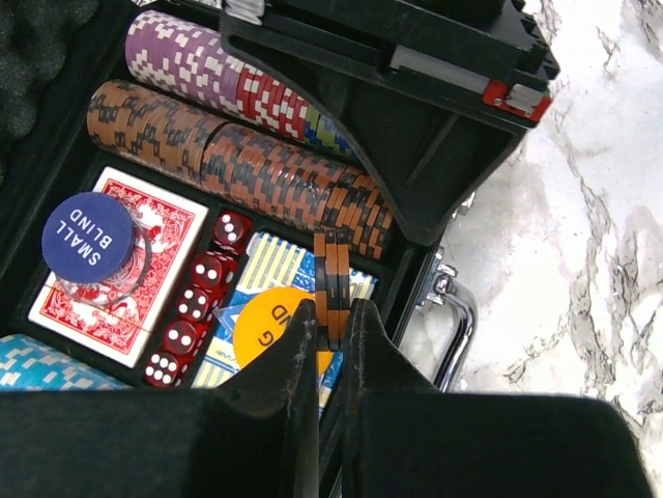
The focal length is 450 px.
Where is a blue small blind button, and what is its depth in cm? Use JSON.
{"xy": [88, 227], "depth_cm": 22.9}
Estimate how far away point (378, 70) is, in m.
0.132
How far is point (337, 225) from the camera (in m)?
0.213
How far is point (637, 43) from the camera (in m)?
0.266
